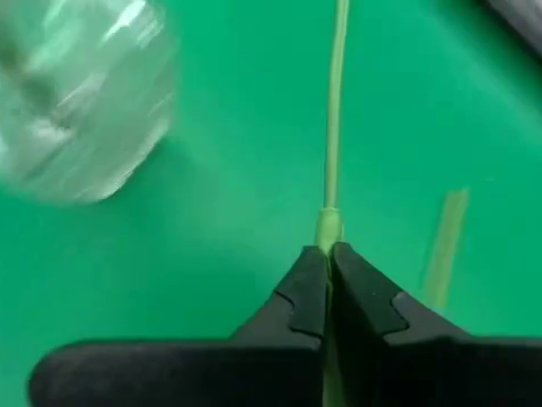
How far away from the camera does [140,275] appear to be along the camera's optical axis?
18.8 cm

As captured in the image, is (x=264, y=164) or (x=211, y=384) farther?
(x=264, y=164)

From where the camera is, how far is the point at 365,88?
22.3cm

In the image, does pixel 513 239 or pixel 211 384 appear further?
pixel 513 239

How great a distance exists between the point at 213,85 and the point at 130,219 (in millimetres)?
88

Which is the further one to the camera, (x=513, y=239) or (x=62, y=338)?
(x=513, y=239)

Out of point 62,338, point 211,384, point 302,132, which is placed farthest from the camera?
point 302,132

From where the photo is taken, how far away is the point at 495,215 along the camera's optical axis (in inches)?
8.50

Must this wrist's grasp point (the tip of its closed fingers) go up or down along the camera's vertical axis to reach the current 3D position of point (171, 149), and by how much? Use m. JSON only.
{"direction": "up", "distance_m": 0.047}

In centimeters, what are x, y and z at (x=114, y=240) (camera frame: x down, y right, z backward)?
(1.9, -7.9, -19.0)

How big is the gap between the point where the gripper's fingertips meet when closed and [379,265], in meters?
0.106

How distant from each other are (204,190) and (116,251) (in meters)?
0.054

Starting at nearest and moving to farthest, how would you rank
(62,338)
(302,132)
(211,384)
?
1. (211,384)
2. (62,338)
3. (302,132)

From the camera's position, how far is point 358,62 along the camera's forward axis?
0.226 metres

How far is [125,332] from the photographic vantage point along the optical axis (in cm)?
18.2

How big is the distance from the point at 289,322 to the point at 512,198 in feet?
0.708

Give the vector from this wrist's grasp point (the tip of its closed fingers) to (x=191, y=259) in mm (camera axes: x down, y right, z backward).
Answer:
(11, -57, -84)

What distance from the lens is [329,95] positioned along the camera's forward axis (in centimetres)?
21.9

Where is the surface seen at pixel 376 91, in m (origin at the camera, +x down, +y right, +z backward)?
(-0.069, 0.065, -0.223)

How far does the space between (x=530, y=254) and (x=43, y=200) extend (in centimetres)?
27.4

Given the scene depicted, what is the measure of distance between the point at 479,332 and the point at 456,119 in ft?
0.422

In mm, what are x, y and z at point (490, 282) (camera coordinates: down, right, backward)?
(46, 128, -207)

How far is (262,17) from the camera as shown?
0.225 meters

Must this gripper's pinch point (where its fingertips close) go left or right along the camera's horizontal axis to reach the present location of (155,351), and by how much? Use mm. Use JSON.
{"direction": "left", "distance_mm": 27}

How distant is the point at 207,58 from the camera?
0.216 metres

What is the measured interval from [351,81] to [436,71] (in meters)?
0.059

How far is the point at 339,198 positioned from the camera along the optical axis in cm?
20.7
